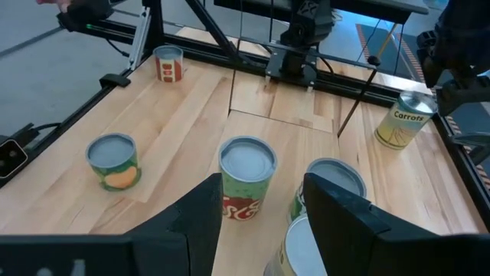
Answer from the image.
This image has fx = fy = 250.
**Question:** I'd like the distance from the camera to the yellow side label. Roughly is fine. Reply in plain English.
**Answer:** That's 469 mm.

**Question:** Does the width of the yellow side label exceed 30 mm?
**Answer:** yes

